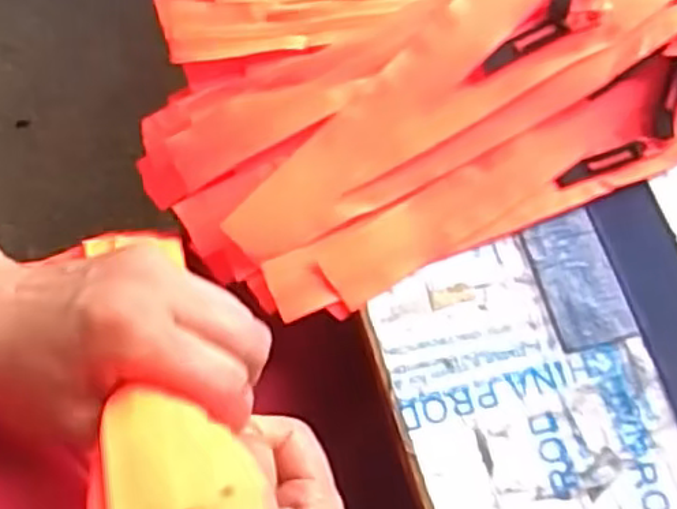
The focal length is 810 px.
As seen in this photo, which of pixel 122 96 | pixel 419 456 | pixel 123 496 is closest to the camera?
pixel 123 496

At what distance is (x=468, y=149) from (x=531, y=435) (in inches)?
5.68

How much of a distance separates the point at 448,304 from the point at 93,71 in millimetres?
1042

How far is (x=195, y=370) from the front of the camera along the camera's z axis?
276 mm

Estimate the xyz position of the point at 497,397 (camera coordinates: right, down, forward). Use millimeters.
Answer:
(77, 70, 400)

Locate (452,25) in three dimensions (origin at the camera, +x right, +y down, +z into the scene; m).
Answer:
(0.057, -0.116, 0.413)

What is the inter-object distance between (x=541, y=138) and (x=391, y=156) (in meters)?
0.078

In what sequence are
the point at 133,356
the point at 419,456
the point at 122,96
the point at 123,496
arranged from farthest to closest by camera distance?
1. the point at 122,96
2. the point at 419,456
3. the point at 133,356
4. the point at 123,496

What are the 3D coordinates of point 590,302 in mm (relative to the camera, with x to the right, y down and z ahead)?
(126, 24, 417)

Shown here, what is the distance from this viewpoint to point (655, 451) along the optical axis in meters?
0.397

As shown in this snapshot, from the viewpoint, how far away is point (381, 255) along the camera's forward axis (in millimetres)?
411

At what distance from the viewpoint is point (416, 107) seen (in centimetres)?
41.3

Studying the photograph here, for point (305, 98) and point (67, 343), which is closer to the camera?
point (67, 343)

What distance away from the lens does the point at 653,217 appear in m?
0.430

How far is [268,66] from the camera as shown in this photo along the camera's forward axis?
426mm

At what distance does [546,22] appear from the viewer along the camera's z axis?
0.410 metres

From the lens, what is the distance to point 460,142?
16.32 inches

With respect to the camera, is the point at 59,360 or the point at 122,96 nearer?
the point at 59,360

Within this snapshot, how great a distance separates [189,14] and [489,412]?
0.264m

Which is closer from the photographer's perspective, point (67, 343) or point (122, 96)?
point (67, 343)

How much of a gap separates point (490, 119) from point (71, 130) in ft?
3.152

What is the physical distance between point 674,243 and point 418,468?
17.8 centimetres

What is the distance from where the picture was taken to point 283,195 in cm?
41.4
